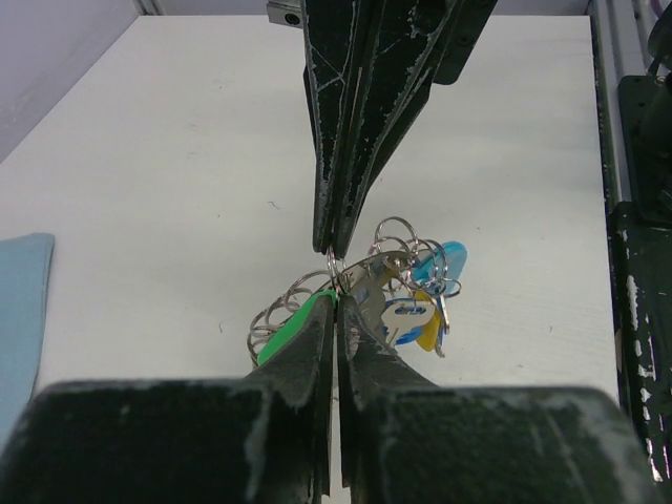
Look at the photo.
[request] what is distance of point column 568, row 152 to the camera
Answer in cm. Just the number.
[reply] 40.4
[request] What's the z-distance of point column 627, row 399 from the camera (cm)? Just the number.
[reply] 27.6
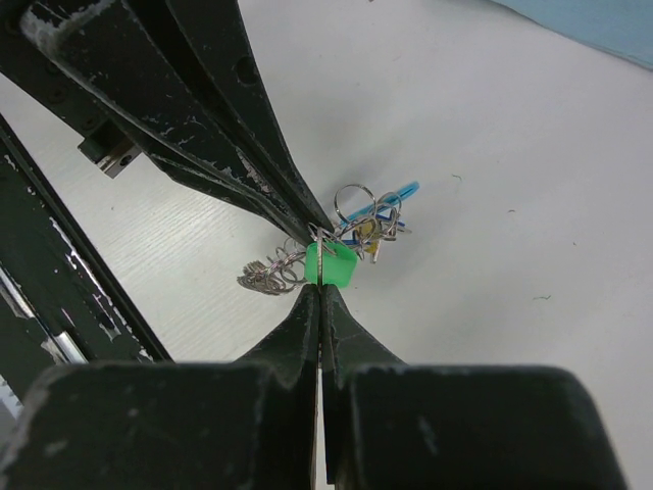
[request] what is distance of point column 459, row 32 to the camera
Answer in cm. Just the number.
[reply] 36.6
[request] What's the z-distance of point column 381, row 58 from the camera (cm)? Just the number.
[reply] 36.4
